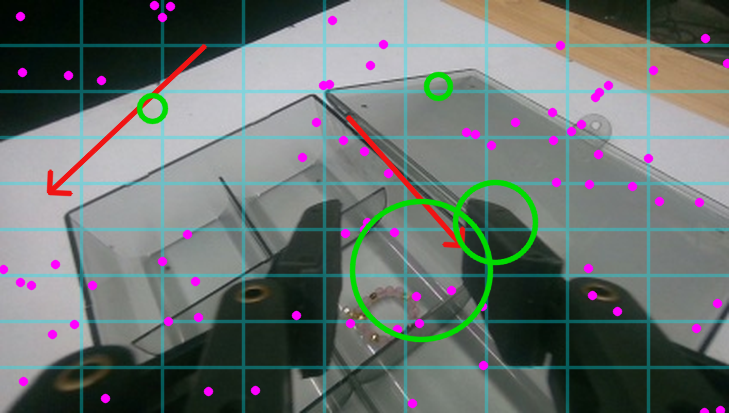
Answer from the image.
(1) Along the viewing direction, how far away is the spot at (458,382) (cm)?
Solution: 14.3 cm
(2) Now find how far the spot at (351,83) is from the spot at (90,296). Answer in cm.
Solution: 21.4 cm
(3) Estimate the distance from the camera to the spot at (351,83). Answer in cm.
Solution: 28.1 cm
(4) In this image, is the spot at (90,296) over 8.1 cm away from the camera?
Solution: yes
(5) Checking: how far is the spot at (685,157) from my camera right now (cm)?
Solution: 20.6 cm
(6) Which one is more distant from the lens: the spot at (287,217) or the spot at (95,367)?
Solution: the spot at (287,217)
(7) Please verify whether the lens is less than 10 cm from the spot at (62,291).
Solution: no
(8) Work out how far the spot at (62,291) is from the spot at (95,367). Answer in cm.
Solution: 17.7 cm
